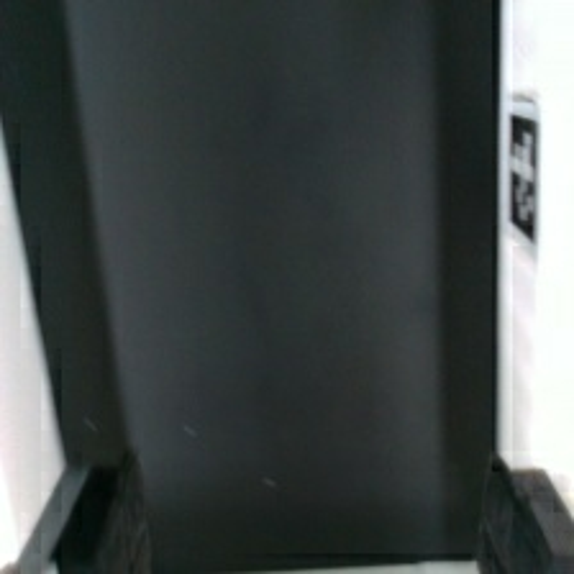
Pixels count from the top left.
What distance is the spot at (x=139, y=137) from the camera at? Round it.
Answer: 0.16 m.
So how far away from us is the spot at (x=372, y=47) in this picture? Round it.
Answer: 0.14 m.
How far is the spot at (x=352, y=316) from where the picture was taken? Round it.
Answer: 0.16 m.
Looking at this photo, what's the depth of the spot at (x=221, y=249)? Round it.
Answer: 0.16 m.
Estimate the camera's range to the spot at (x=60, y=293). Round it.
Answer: 0.16 m.
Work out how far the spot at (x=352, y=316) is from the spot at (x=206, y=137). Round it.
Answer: 0.07 m.
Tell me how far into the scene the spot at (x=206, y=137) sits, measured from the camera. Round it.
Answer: 0.16 m.
